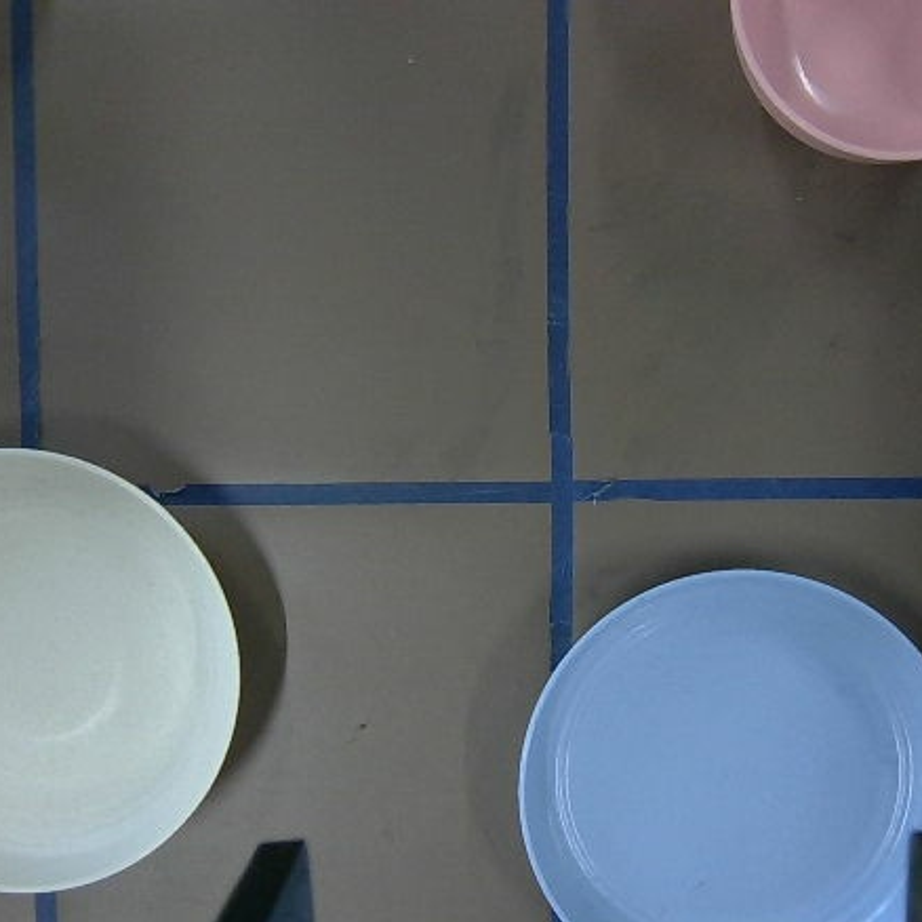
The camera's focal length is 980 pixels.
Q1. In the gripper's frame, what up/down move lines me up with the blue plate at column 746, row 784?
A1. Move 4.2 inches down.

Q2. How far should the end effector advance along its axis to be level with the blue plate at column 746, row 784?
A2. That'd be 11.5 inches.

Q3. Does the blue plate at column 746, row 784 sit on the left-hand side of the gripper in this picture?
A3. no

